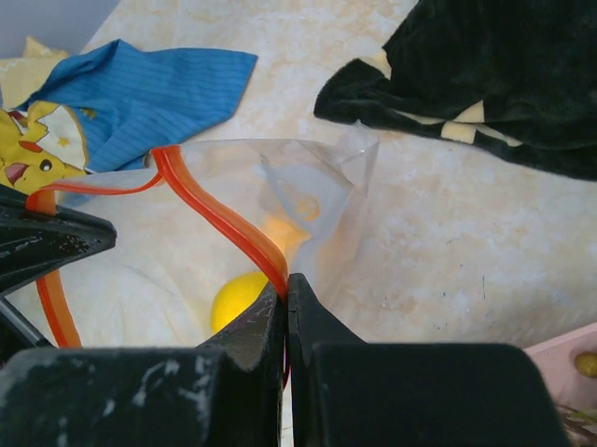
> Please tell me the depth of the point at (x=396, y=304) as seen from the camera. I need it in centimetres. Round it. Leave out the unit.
38
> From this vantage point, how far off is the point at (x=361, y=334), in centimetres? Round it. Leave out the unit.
38
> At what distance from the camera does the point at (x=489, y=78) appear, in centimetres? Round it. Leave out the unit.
34
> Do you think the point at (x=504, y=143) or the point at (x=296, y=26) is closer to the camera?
point at (x=504, y=143)
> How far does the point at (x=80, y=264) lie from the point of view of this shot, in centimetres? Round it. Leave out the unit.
50
